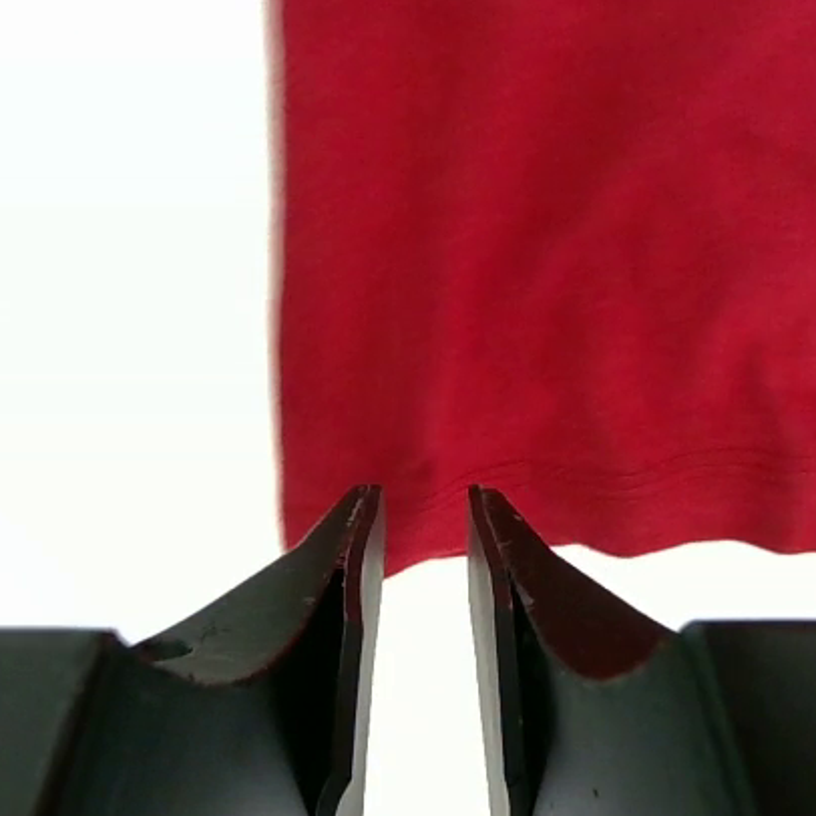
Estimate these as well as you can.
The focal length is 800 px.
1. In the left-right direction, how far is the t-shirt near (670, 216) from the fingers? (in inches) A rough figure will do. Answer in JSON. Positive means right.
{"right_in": 2}
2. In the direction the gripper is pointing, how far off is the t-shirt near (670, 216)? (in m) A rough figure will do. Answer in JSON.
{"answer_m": 0.04}
